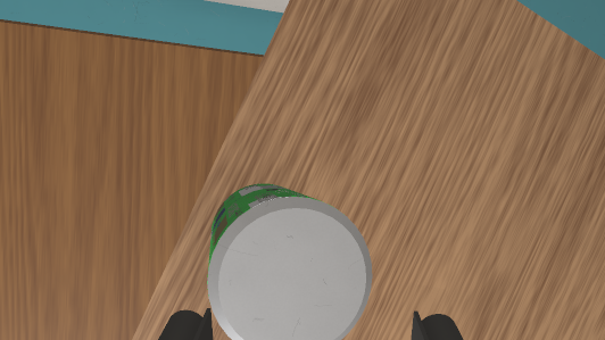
How far left/right, up/down and in/out from the fingertips is the can in inches? Count right and up and forward as positive. -0.4, 0.2, 1.1
Going 9.2 in along the direction the fingers point: short of the spot at 3,110 still? (Y/N) N
Calculate the gripper-frame translation, excluding approach, that aligns the gripper with the spot at 3,110. In inches, please. Count right and up as positive. -7.0, 2.1
Estimate how far from the lens the spot at 123,88 is. In inches, please. 10.3
